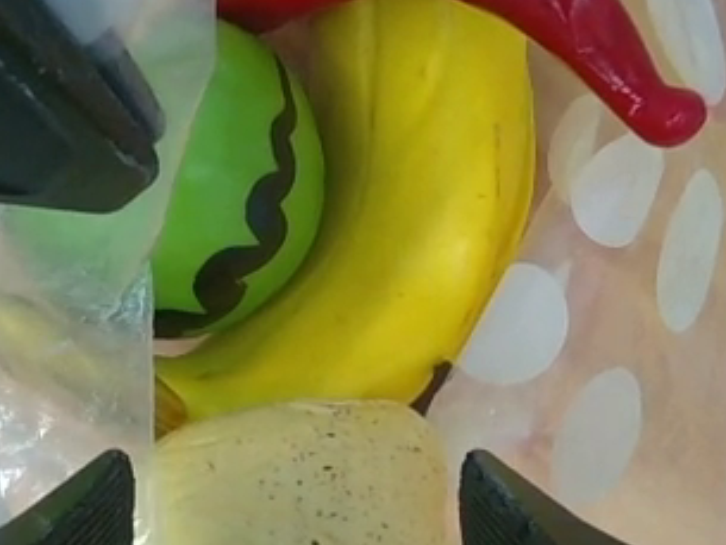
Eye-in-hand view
- can see the banana: Yes
